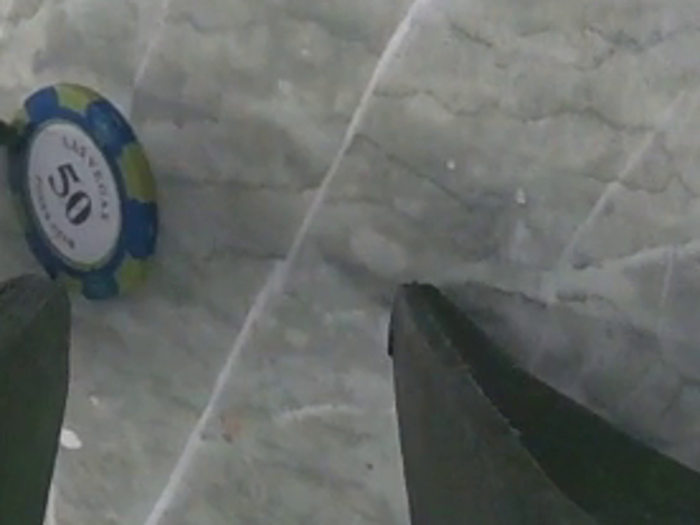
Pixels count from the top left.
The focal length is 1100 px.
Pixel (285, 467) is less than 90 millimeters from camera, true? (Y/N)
N
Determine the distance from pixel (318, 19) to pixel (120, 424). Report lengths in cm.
9.6 centimeters
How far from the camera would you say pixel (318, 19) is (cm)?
15.2 centimeters
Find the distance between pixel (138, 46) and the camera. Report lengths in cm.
17.7 centimeters
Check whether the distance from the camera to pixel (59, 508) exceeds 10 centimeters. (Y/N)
Y
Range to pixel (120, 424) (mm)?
211 millimeters
